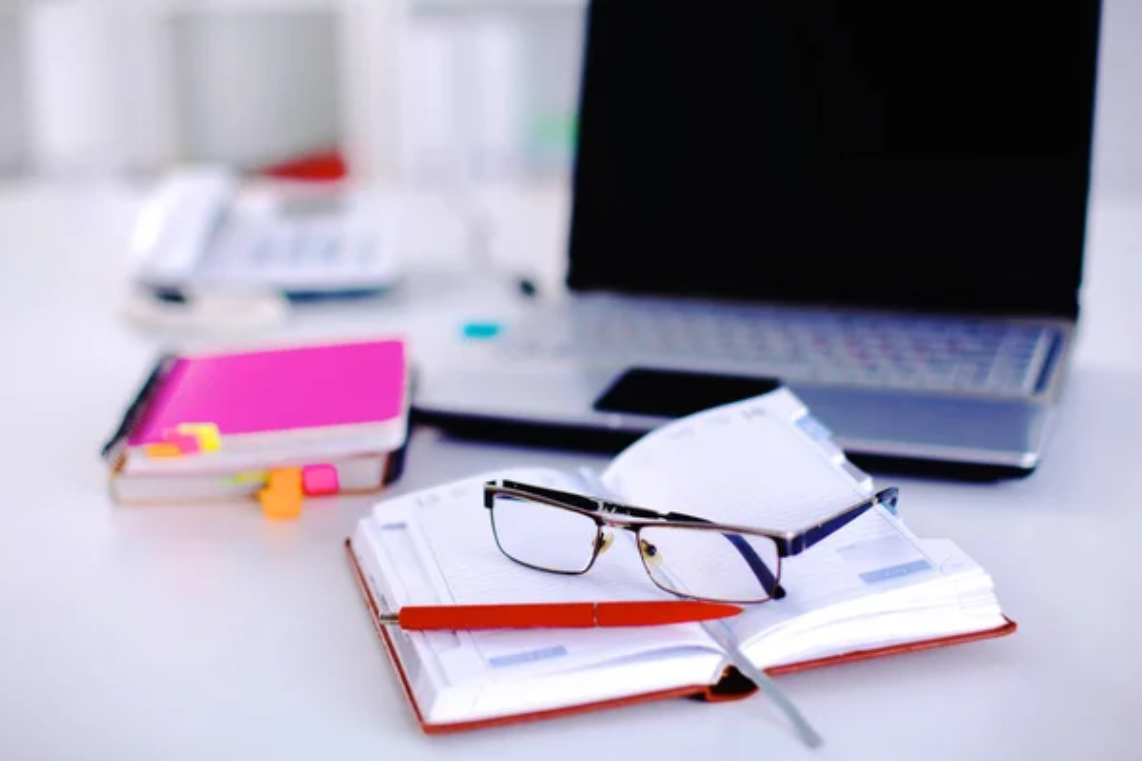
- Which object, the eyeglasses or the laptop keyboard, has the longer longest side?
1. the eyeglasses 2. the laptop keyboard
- 2
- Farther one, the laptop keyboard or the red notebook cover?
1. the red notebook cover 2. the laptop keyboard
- 2
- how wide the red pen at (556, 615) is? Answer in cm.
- 0.9 cm.
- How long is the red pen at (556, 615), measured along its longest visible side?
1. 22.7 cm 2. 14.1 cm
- 2
